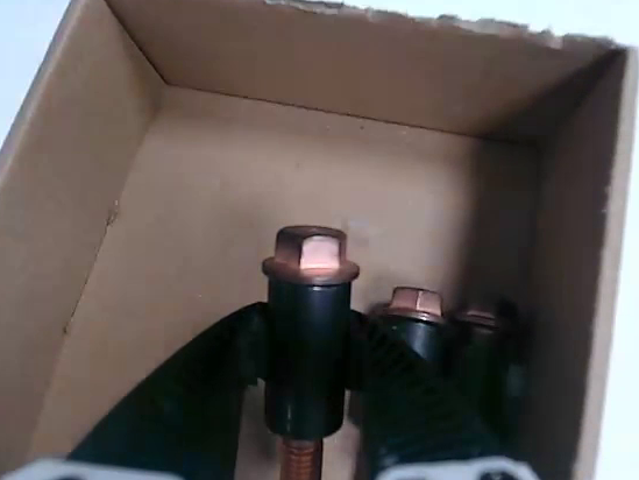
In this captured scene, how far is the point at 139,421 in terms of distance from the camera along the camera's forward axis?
0.298 ft

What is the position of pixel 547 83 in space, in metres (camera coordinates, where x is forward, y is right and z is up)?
(0.153, 0.066, 0.045)

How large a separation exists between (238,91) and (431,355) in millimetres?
120

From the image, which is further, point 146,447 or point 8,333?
point 8,333

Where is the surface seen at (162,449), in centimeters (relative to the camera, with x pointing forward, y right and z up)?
(8.4, -2.5, -3.4)

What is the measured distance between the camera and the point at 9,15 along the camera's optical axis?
9.38 inches

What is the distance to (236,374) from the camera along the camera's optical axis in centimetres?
11.2

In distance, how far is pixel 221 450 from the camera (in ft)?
0.318

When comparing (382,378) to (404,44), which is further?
(404,44)

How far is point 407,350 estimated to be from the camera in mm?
118

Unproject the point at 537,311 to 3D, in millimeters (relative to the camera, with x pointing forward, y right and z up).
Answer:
(152, 63, -21)

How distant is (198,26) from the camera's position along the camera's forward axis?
0.560 feet

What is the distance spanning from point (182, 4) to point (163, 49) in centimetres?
2.8

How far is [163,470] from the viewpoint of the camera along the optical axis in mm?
79

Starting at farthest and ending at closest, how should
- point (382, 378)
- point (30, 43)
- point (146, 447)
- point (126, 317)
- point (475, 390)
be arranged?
1. point (30, 43)
2. point (126, 317)
3. point (475, 390)
4. point (382, 378)
5. point (146, 447)

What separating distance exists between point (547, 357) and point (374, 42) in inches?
3.98

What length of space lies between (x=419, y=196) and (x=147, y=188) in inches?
3.93

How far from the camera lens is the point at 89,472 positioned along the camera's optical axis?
0.250 ft

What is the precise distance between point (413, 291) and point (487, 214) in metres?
0.045

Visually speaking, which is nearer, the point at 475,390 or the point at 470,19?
the point at 475,390

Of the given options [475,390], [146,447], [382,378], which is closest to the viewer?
[146,447]

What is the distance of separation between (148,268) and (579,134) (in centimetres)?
14.5

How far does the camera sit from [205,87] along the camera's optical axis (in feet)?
0.669
